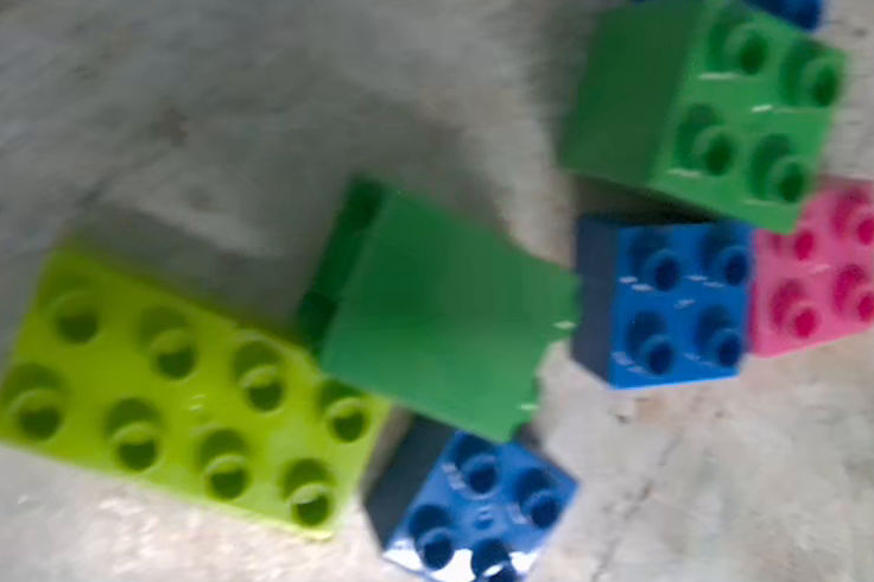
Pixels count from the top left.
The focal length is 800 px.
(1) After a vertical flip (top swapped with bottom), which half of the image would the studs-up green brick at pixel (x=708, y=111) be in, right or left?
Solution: Right.
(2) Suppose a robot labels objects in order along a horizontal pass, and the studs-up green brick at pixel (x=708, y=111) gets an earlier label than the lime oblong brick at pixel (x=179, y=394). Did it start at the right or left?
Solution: Right.
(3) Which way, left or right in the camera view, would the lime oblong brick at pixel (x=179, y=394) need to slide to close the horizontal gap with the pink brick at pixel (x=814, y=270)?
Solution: Right.
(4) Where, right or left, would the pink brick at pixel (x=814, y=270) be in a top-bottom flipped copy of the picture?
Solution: Right.
